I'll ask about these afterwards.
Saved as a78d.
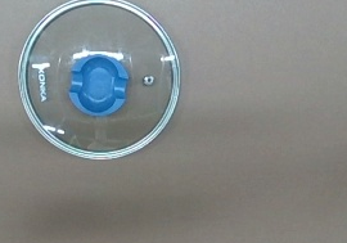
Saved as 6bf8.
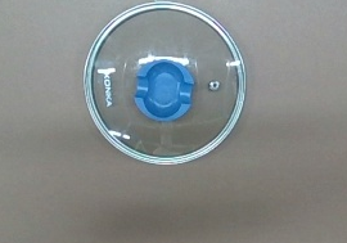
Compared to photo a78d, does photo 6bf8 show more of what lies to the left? yes
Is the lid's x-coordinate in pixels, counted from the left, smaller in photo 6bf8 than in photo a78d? no
